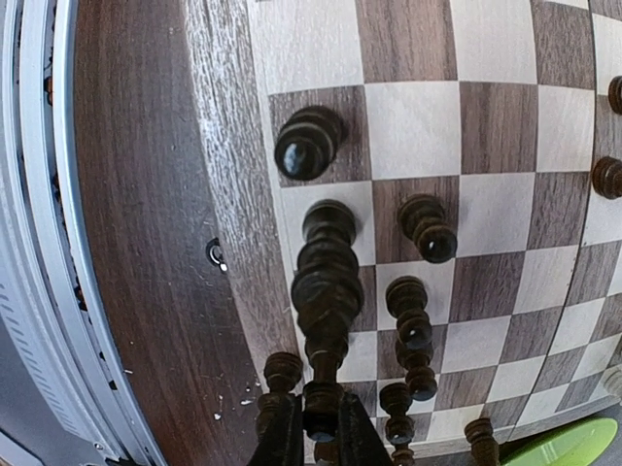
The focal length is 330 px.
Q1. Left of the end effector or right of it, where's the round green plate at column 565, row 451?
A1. right

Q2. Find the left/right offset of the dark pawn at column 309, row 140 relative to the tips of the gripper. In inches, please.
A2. 0.1 to the left

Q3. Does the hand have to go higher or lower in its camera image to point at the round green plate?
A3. down

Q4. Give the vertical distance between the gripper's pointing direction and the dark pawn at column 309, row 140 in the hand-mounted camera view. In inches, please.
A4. 3.1 up

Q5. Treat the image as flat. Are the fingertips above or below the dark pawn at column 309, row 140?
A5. below

